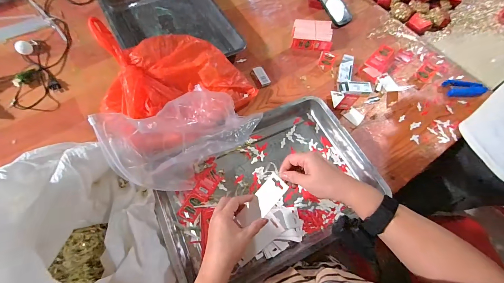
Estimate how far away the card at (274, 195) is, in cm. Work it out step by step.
Edges: (288, 185), (261, 217)
Real span ≈ 7.5 cm
Span in the image = √((288 - 261)² + (217 - 185)²) = 42 px
Focal length ≈ 250 px
Distance = focal length · real span / span in the image = 250 · 7.5 / 42 = 44.6 cm
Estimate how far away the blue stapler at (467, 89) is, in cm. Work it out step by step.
Edges: (442, 86), (486, 86)
Real span ≈ 13.5 cm
Span in the image = 486 - 442 = 44 px
Distance = focal length · real span / span in the image = 250 · 13.5 / 44 = 76.7 cm
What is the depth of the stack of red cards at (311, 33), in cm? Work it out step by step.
Edges: (292, 35), (332, 35)
Real span ≈ 13.3 cm
Span in the image = 332 - 292 = 40 px
Distance = focal length · real span / span in the image = 250 · 13.3 / 40 = 83.1 cm
